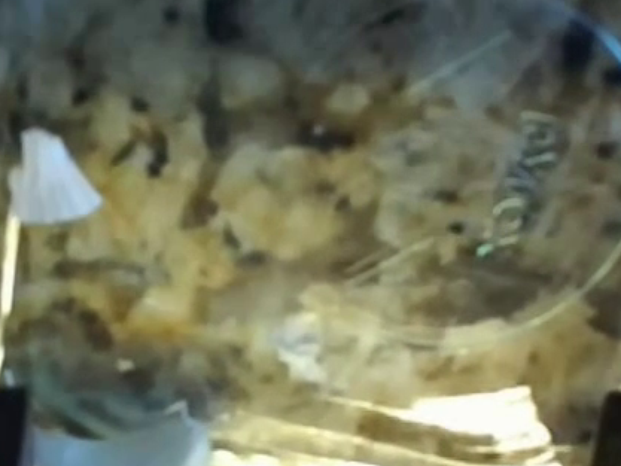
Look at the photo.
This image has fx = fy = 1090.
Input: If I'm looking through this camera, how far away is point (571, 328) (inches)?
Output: 6.8 in
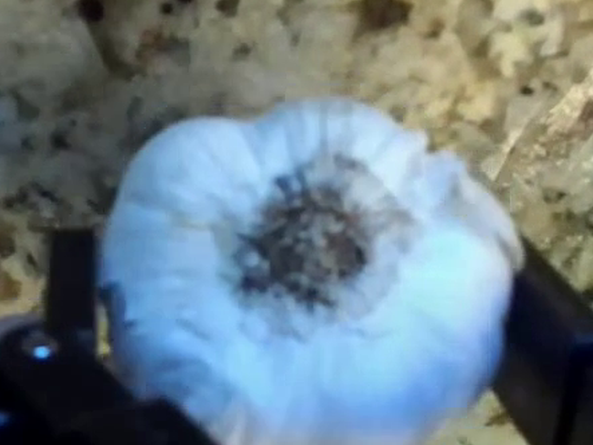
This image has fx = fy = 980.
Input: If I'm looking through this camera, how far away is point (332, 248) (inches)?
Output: 6.1 in
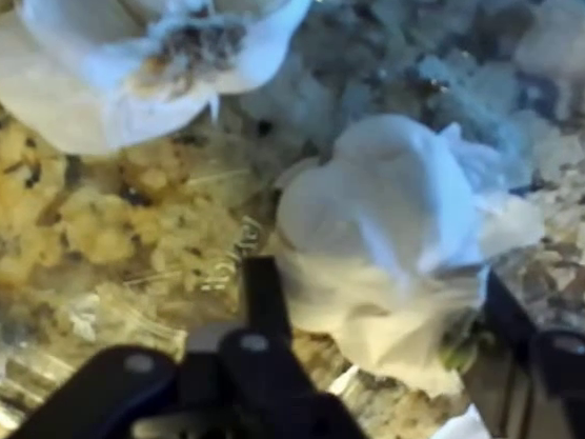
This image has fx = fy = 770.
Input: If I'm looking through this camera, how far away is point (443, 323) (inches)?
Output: 6.0 in
